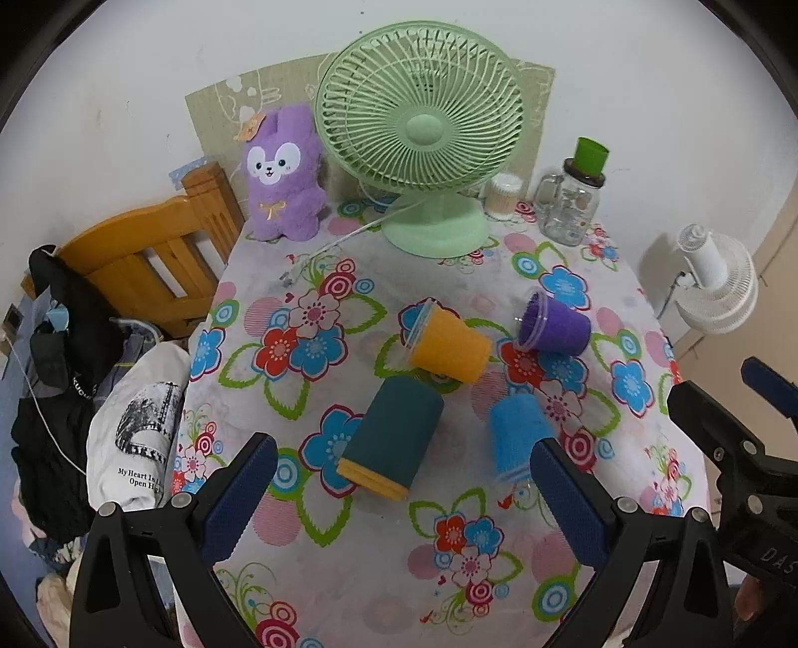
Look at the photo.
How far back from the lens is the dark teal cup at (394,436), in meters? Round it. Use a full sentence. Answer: The z-distance from the camera to the dark teal cup at (394,436) is 0.25 m.
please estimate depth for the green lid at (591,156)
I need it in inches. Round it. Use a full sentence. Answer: The green lid at (591,156) lies at roughly 12 in from the camera.
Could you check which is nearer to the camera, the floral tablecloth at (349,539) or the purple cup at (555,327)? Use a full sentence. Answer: The nearer to the camera, of the floral tablecloth at (349,539) and the purple cup at (555,327), is the floral tablecloth.
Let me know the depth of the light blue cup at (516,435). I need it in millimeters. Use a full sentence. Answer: The distance from the camera to the light blue cup at (516,435) is 248 mm.
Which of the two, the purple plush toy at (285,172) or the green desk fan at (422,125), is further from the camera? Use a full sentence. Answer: Of the purple plush toy at (285,172) and the green desk fan at (422,125), the more distant from the viewpoint is the purple plush toy.
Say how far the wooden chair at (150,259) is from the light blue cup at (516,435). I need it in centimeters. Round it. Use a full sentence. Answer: As the crow flies, the wooden chair at (150,259) to the light blue cup at (516,435) is 82 cm.
